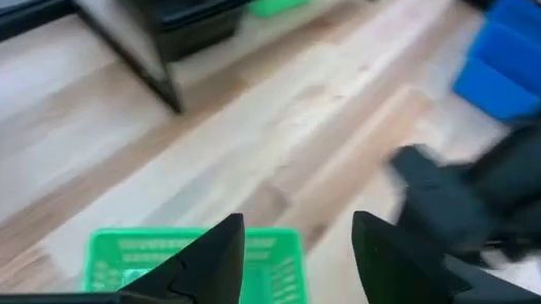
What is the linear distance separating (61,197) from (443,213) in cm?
30.4

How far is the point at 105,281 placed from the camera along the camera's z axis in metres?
0.250

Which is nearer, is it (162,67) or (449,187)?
(449,187)

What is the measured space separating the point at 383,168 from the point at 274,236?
0.609 feet

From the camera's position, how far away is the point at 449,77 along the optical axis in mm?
498

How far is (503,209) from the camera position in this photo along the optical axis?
0.552ft

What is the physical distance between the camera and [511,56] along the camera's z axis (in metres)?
0.508

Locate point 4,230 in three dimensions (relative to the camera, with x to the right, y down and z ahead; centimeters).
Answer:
(-22.3, 6.6, 27.3)

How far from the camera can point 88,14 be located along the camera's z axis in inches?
15.15

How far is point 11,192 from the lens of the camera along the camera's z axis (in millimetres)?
290

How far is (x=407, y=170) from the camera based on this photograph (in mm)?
173

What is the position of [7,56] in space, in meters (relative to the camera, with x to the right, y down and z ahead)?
(-0.286, -0.104, 0.364)

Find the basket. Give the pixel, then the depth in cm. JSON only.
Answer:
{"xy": [269, 280], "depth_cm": 29.2}

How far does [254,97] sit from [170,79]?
113mm

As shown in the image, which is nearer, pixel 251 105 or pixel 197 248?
pixel 197 248

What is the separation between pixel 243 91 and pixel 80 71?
18.2 centimetres

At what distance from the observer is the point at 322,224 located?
1.095 feet

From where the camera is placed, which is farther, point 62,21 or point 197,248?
point 62,21
